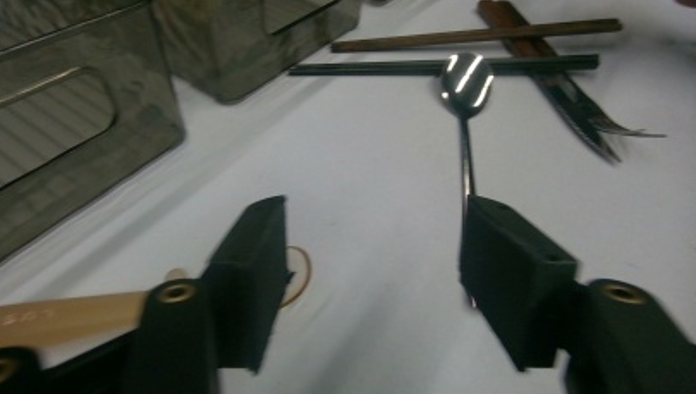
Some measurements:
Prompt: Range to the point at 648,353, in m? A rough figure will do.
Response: 0.05

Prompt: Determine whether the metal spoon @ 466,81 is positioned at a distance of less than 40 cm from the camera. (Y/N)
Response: Y.

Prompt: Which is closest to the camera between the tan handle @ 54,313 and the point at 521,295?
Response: point at 521,295

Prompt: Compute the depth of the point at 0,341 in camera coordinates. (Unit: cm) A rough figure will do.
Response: 12

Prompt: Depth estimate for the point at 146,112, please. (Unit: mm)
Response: 177

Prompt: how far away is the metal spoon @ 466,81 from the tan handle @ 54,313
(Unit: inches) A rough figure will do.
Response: 10

